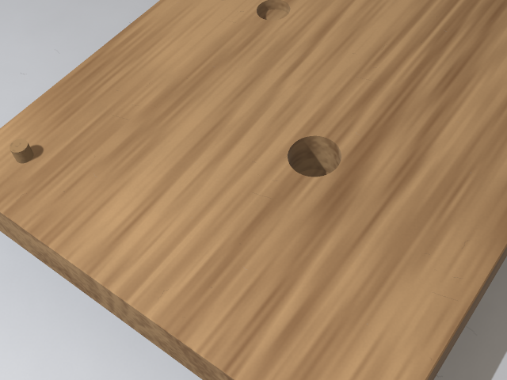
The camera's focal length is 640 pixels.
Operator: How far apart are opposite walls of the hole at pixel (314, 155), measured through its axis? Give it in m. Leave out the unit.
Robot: 0.020
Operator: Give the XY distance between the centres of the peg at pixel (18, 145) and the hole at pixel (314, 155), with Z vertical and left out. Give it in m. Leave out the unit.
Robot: 0.115
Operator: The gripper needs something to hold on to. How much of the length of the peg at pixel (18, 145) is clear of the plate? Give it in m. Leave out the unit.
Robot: 0.007
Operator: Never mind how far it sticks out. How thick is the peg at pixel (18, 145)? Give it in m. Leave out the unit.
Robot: 0.007
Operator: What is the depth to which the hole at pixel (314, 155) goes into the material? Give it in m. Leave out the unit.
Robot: 0.021
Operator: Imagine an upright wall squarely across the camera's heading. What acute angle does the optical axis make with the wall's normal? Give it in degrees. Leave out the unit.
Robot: 53
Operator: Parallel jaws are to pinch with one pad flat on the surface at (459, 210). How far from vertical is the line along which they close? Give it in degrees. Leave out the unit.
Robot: 0
